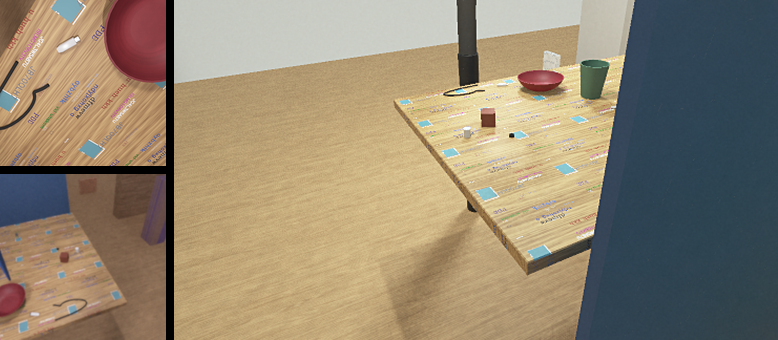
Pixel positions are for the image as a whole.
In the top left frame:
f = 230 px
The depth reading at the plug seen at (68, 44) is 0.356 meters.
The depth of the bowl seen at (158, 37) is 0.366 meters.
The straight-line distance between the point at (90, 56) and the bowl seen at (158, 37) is 0.107 meters.
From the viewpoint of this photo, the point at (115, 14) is 0.330 meters away.
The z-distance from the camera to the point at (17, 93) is 0.395 meters.
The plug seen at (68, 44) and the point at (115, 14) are 0.081 meters apart.
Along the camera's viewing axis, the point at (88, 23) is 0.353 meters out.
